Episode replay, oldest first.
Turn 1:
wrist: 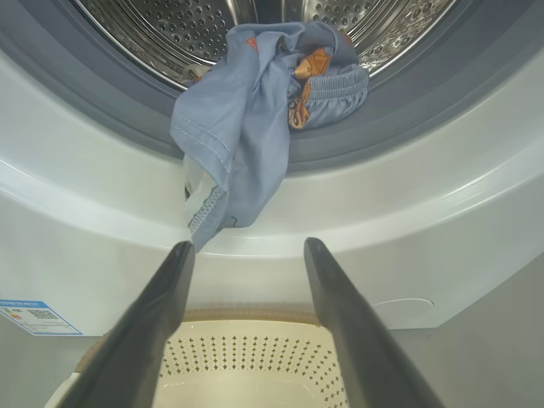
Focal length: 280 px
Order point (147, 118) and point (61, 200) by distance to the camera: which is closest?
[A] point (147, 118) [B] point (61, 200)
A
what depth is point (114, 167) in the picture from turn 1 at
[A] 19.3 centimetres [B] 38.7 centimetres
A
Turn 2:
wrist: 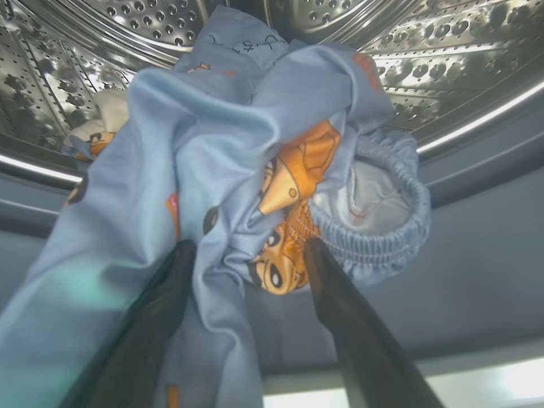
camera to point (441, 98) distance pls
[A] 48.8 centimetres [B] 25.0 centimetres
B
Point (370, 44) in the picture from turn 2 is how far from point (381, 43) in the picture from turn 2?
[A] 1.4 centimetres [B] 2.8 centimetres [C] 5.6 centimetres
A
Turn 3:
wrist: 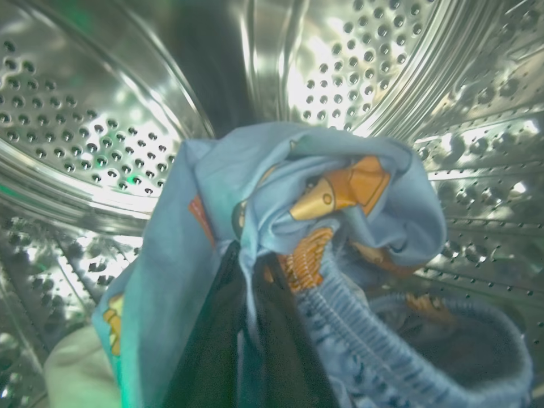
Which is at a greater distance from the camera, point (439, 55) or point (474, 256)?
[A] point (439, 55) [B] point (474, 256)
A
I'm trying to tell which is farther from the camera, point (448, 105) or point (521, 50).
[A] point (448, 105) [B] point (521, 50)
A
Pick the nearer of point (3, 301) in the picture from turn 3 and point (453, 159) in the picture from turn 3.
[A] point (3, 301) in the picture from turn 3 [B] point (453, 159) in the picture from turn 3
A
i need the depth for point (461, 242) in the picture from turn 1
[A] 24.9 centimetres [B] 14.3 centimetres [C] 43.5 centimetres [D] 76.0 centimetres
A
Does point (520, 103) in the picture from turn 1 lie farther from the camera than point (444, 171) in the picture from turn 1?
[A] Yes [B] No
B
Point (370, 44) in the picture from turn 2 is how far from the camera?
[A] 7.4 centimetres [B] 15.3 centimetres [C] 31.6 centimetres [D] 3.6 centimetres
C
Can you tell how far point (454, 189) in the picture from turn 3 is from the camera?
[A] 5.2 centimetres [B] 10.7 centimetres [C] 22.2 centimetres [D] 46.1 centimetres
C
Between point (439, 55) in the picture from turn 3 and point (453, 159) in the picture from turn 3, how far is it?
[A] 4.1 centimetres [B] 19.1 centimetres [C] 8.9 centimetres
C
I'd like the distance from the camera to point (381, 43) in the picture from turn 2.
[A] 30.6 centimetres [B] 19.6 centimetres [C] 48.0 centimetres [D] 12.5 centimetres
A
